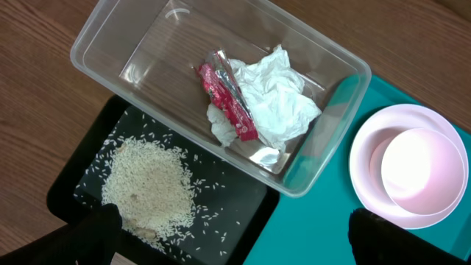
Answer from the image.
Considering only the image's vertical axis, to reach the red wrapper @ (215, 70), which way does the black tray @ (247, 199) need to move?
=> up
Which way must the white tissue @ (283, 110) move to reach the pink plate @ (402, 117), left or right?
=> right
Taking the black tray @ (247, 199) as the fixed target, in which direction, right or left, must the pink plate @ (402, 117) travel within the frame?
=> left
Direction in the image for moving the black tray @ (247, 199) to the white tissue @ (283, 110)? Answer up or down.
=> up
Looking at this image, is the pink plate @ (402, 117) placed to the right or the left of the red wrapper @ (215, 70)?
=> right
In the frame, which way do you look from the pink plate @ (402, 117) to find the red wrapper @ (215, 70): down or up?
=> up
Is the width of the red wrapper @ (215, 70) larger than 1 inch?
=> yes
